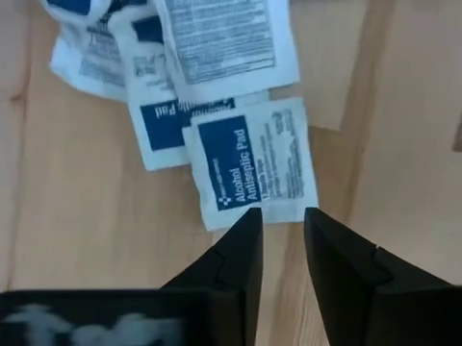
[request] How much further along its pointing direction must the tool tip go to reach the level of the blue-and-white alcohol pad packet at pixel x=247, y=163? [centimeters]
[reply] Roughly 2.6 centimeters
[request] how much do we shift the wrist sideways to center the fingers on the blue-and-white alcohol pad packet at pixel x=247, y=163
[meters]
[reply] 0.016 meters to the left
